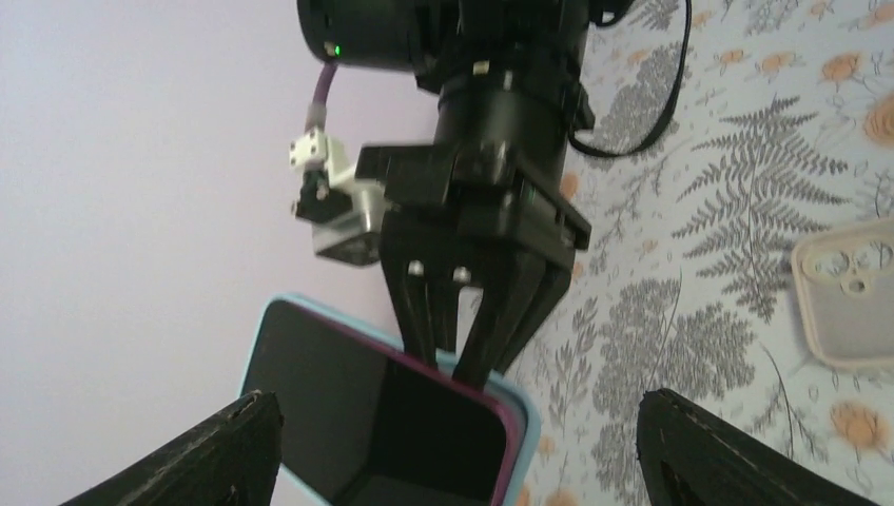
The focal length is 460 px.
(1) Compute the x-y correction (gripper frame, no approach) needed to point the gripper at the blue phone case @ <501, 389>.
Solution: To line the gripper up with the blue phone case @ <501, 389> in its own frame, it should move 0.7 inches to the right and 1.9 inches down.
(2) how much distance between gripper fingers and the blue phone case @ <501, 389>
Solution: The separation between the fingertips and the blue phone case @ <501, 389> measures 3.2 inches.
